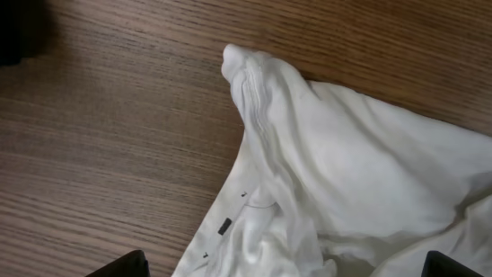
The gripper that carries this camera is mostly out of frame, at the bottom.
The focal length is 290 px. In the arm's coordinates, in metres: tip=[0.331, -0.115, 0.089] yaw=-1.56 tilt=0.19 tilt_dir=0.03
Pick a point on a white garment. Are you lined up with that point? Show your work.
White garment: at (365, 185)
Spot straight below the gripper: (287, 183)
Error right in the picture ≈ 0.048 m
Error up in the picture ≈ -0.003 m
Picture right, in the arm's axes = (cos(yaw), sin(yaw)) = (cos(-1.56), sin(-1.56)) = (0.011, -1.000)
Picture up, in the arm's axes = (-sin(yaw), cos(yaw)) = (1.000, 0.011)
Move = error right * picture right + error up * picture up = 0.048 * (0.011, -1.000) + (-0.003) * (1.000, 0.011) = (-0.002, -0.048) m
New position = tip + move = (0.331, -0.115) + (-0.002, -0.048) = (0.329, -0.163) m
Distance to move = sqrt((-0.002)^2 + (-0.048)^2) = 0.048 m
Lined up (within 0.02 m)? 0.048 >= 0.02, so no
